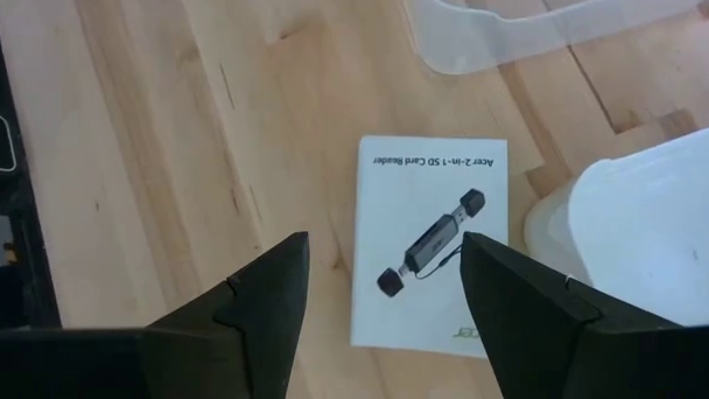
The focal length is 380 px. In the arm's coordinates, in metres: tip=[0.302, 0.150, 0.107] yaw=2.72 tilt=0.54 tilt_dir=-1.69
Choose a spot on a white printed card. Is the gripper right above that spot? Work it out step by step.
White printed card: at (428, 242)
Going straight down, the gripper lands at: (407, 252)
Offset right in the image ≈ 0.011 m
Offset up in the image ≈ 0.006 m
Image right, in the arm's axes = (cos(yaw), sin(yaw)) = (cos(2.72), sin(2.72)) = (-0.912, 0.409)
Image up, in the arm's axes = (-sin(yaw), cos(yaw)) = (-0.409, -0.912)
Move = offset right × image right + offset up × image up = 0.011 × (-0.912, 0.409) + 0.006 × (-0.409, -0.912) = (-0.012, -0.001) m
New position = tip + move = (0.302, 0.150) + (-0.012, -0.001) = (0.290, 0.149) m
Length of the move = √((-0.012)² + (-0.001)²) = 0.012 m
Lined up (within 0.02 m)? 0.012 < 0.02, so yes
